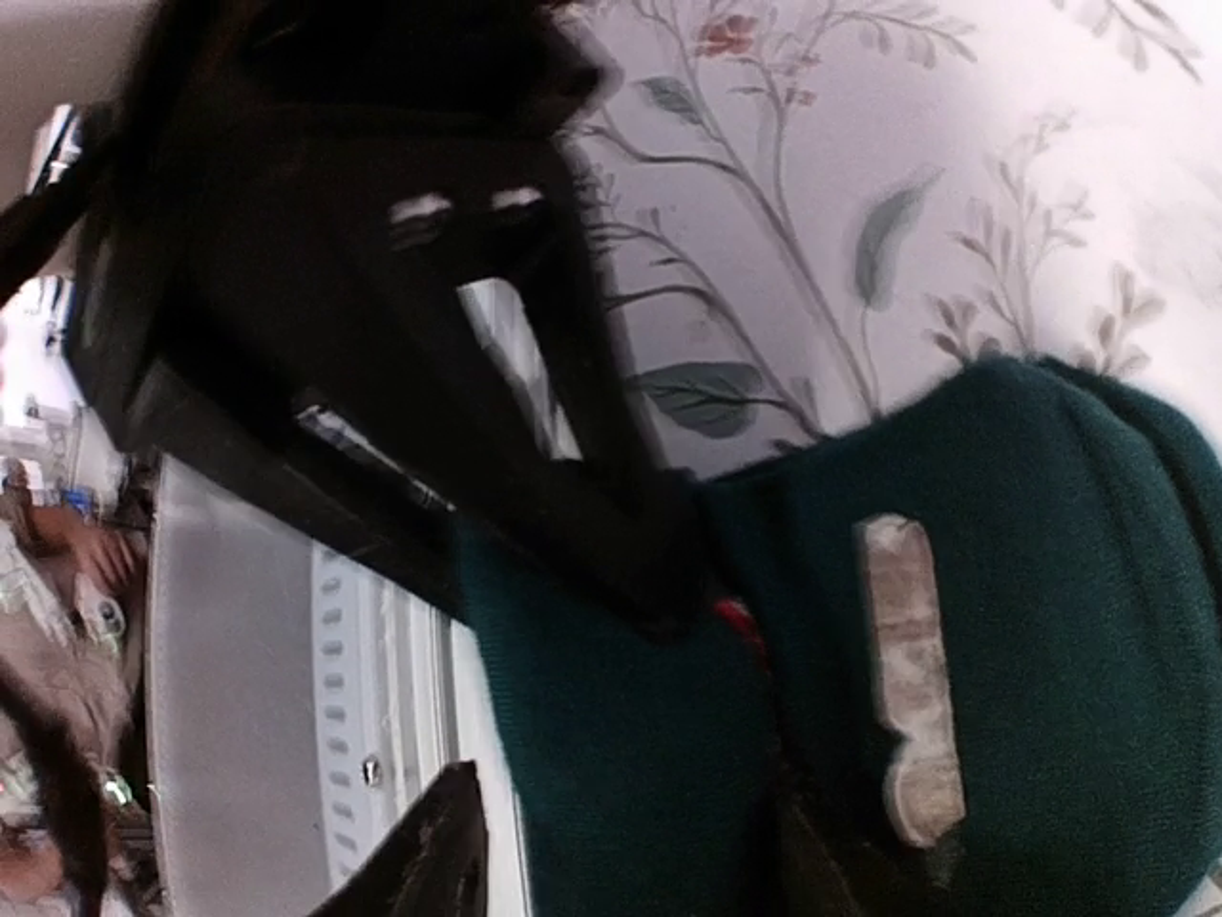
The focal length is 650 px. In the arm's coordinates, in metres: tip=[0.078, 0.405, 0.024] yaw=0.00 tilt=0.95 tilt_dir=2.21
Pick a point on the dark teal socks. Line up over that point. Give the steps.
Dark teal socks: pixel (993, 575)
Going straight down, the gripper lands at: (623, 787)
Gap right in the image ≈ 0.056 m
Gap up in the image ≈ 0.028 m
Image right, in the arm's axes = (cos(yaw), sin(yaw)) = (cos(0.00), sin(0.00)) = (1.000, 0.000)
Image up, in the arm's axes = (-sin(yaw), cos(yaw)) = (0.000, 1.000)
Move = gap right * image right + gap up * image up = 0.056 * (1.000, 0.000) + 0.028 * (0.000, 1.000) = (0.056, 0.028) m
Goal = tip + move = (0.078, 0.405) + (0.056, 0.028) = (0.134, 0.433) m
Distance to move = sqrt(0.056^2 + 0.028^2) = 0.063 m
Lined up before the move (within 0.02 m)? 0.063 >= 0.02, so no
